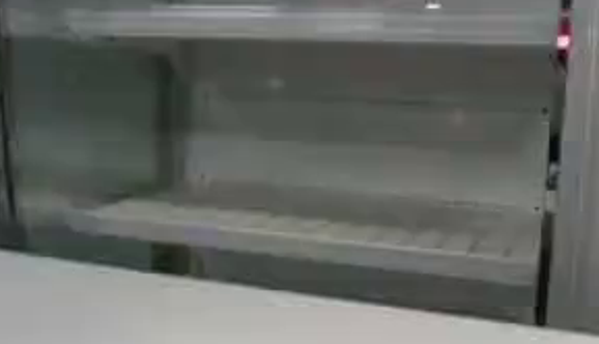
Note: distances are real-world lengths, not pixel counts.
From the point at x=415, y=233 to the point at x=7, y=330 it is 0.74m.
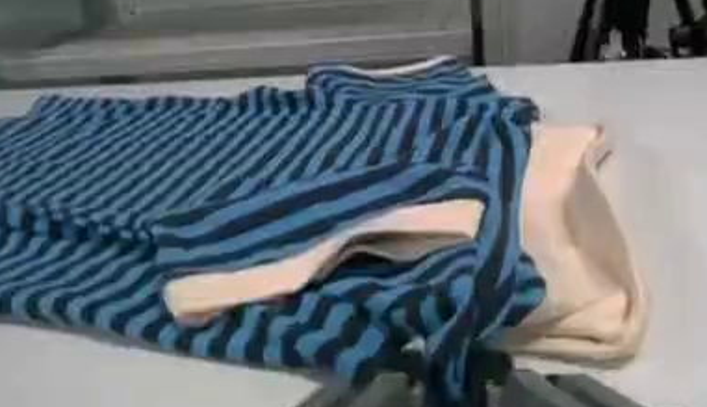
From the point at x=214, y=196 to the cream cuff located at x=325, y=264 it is 0.14m.
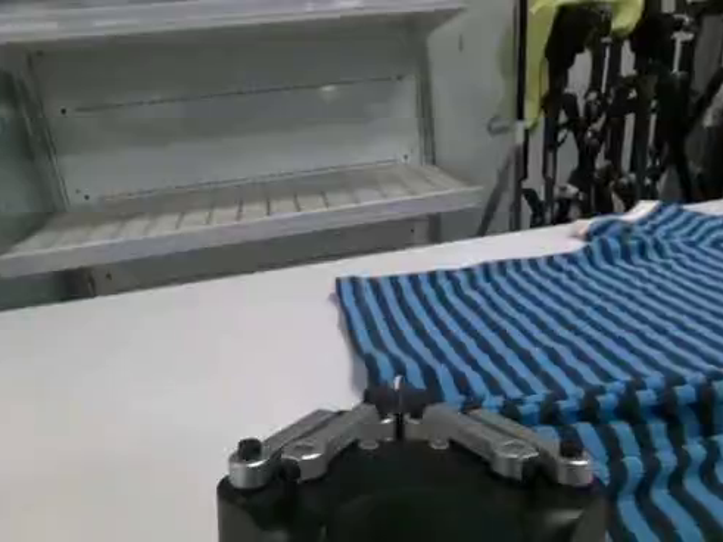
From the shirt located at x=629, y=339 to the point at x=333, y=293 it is 0.23m.
